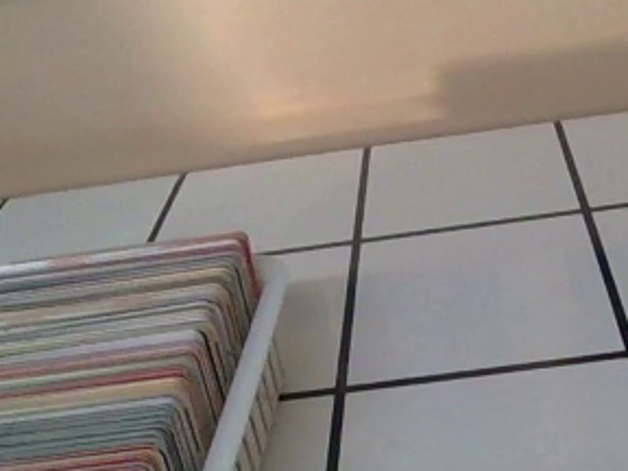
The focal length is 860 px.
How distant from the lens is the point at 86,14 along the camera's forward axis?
48.6 centimetres

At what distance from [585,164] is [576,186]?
0.79 inches

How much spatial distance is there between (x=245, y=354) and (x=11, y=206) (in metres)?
0.281

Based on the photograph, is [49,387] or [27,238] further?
[27,238]

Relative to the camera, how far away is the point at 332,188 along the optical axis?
43.0 cm

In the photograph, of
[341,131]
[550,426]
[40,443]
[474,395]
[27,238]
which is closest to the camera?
[40,443]

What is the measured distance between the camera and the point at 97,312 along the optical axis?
26.0 cm

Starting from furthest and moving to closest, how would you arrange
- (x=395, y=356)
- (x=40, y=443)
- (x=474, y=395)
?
(x=395, y=356)
(x=474, y=395)
(x=40, y=443)

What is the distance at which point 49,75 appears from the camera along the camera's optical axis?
503 mm

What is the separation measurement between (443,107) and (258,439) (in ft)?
0.892

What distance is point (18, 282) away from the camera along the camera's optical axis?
288 millimetres

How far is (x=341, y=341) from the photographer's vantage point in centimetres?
31.8

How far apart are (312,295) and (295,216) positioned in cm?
7.0

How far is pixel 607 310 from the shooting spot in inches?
11.69

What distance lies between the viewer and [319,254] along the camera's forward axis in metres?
0.378

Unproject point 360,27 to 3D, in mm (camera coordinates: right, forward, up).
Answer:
(26, 469, 108)

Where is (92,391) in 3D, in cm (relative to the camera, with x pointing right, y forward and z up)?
(-5.5, 22.6, -4.0)

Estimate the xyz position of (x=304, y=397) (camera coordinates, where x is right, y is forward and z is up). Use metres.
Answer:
(-0.003, 0.294, -0.056)

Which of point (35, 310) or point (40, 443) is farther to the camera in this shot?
point (35, 310)

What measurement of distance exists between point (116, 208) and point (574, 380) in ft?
0.892

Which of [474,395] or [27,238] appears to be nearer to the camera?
[474,395]

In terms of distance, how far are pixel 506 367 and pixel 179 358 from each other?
113mm

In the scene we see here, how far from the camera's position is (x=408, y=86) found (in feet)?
1.568
